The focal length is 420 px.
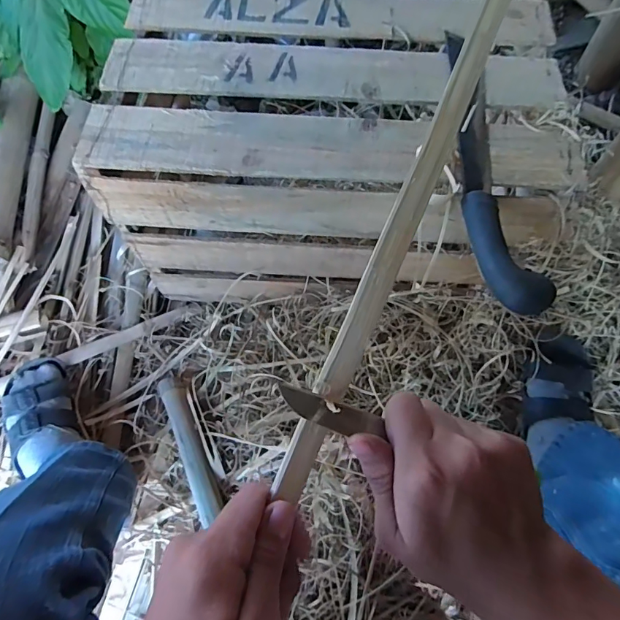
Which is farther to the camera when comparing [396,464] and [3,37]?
[3,37]

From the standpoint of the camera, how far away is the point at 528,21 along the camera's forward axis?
1.965 feet

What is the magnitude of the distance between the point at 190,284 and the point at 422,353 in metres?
0.413

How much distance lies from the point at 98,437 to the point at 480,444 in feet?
2.242

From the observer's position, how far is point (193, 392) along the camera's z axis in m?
0.737

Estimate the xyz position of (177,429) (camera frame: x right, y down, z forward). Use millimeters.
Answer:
(-224, 201, 704)

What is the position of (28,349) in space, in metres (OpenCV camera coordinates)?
(-0.540, 0.076, 0.797)

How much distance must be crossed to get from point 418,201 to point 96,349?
27.19 inches

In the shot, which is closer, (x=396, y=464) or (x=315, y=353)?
(x=396, y=464)

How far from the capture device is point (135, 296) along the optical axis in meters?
0.817

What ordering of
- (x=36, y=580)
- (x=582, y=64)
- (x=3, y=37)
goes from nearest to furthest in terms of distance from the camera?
1. (x=36, y=580)
2. (x=3, y=37)
3. (x=582, y=64)

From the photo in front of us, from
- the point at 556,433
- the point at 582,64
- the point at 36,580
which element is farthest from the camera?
the point at 582,64

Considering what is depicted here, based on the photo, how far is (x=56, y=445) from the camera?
63.9cm

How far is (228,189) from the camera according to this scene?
511 millimetres

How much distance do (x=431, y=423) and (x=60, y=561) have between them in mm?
297

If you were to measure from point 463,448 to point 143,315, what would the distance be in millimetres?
714

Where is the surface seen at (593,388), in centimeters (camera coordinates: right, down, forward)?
(43.1, 12.0, 66.1)

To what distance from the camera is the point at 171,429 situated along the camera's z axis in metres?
0.723

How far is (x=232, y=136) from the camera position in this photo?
509mm

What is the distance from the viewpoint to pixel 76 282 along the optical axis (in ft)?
2.698

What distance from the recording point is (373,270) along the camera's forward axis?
0.809ft

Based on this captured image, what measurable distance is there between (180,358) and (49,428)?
0.225 metres
